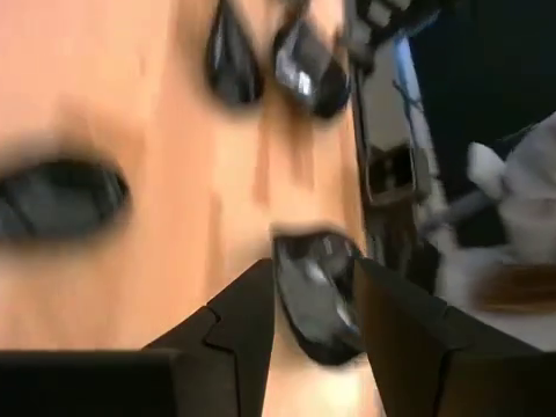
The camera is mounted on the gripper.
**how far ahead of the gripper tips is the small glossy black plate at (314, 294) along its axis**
98 millimeters.

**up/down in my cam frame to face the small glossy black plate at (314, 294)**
Down.

